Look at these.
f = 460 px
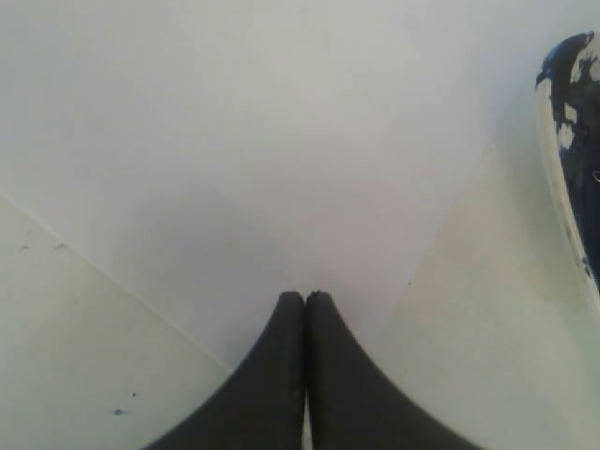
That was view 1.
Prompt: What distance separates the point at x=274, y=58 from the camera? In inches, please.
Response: Approx. 6.0 in

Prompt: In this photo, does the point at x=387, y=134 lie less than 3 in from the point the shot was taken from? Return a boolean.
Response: False

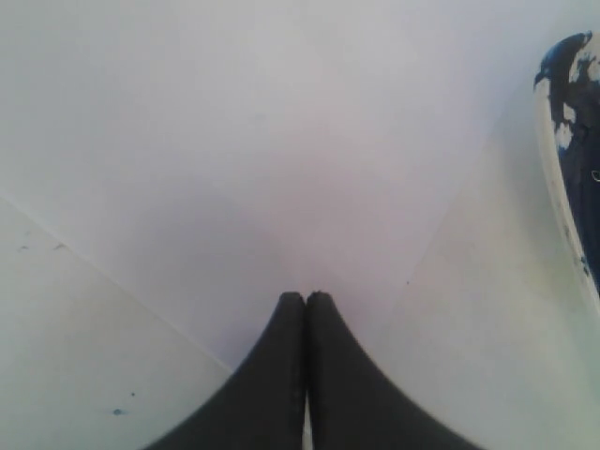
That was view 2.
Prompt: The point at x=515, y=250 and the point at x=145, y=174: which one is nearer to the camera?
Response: The point at x=145, y=174

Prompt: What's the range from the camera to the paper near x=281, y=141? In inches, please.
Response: Approx. 5.7 in

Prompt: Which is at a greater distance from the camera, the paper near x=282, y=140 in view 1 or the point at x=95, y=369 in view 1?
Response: The paper near x=282, y=140 in view 1

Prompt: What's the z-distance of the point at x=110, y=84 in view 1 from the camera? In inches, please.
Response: Approx. 5.2 in

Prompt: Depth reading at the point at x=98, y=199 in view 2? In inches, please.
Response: Approx. 4.8 in

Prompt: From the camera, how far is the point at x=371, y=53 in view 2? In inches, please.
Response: Approx. 6.6 in

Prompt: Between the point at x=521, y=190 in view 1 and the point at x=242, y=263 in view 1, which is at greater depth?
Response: The point at x=521, y=190 in view 1

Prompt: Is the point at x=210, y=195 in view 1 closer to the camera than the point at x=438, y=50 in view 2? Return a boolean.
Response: True

